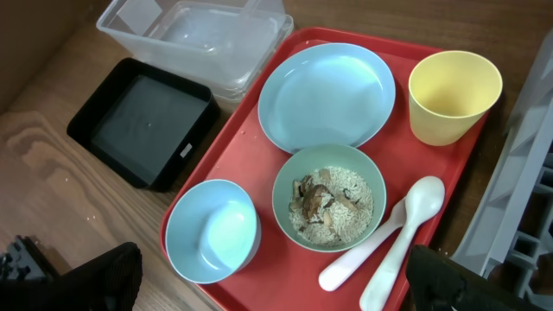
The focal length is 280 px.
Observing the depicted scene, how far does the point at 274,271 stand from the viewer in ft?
1.068

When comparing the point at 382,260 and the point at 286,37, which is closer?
the point at 382,260

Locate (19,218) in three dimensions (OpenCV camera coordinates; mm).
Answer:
(-468, 118, 512)

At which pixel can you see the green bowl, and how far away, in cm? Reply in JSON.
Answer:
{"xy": [328, 207], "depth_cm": 31.5}

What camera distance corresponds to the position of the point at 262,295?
1.044 feet

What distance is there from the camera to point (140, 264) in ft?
0.315

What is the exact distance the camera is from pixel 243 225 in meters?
0.359

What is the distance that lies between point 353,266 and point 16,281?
490 millimetres

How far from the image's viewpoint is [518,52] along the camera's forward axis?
343 mm

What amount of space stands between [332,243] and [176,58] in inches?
14.22

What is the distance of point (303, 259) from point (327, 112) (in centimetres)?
19.5

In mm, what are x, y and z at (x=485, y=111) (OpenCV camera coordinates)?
(185, -38, 243)

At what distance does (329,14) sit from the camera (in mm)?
474

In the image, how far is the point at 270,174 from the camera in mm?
380

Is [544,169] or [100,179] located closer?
[544,169]

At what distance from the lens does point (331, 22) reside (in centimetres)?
46.6

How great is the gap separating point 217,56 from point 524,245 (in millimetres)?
394

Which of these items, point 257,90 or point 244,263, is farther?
point 257,90
